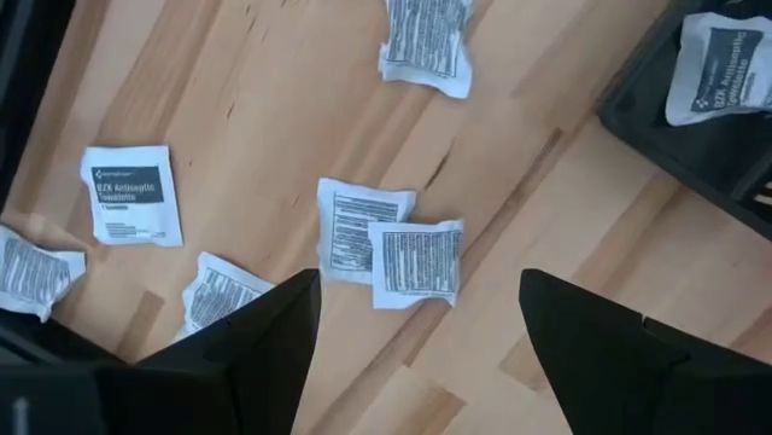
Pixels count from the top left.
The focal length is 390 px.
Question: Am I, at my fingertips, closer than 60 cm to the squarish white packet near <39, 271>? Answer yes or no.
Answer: yes

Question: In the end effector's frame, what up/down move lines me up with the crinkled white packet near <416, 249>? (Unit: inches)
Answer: 1.1 in down

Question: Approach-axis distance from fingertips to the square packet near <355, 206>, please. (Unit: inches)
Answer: 4.0 in

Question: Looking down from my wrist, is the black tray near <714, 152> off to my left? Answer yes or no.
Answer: no

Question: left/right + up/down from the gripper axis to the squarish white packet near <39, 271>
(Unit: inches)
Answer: 8.5 in left, 2.0 in down

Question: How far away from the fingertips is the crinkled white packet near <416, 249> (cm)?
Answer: 9.7 cm

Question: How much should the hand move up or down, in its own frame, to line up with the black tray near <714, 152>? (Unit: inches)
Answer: 0.9 in up

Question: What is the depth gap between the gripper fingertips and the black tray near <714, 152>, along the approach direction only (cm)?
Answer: 8.7 cm

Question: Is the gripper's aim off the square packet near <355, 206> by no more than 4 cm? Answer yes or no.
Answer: yes

